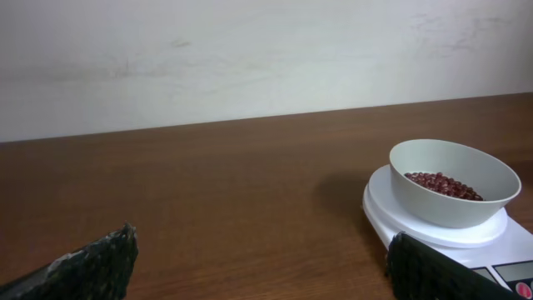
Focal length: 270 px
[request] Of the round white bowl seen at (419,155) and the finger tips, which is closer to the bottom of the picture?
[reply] the finger tips
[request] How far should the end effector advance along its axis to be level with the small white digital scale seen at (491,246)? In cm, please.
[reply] 13.2 centimetres
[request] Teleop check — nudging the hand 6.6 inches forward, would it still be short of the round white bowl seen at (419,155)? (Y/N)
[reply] Y
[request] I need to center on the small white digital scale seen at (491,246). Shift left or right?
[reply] right
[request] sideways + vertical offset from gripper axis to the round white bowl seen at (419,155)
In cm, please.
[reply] 19.5 centimetres to the right, then 8.4 centimetres down
